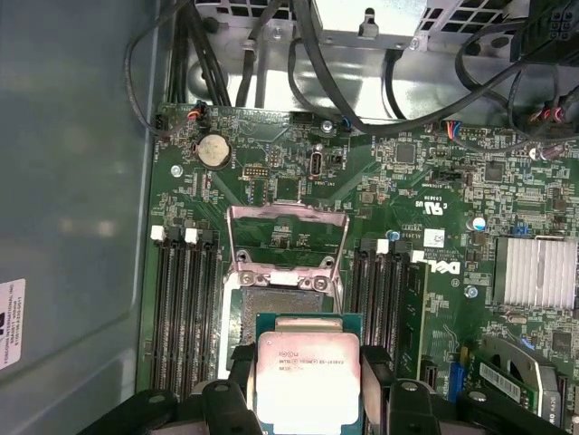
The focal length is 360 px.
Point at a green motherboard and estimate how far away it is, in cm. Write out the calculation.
Pixel: (411, 192)
Opposite edges: (146, 250), (501, 253)
Span in pixels = sqrt((501 - 146)**2 + (253 - 250)**2) = 355 px
True span ~ 22.9 cm
Depth = focal length * true span / span in pixels = 360 * 22.9 / 355 = 23.2 cm
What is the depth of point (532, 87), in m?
0.243
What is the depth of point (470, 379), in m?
0.211
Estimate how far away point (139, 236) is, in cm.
22.6
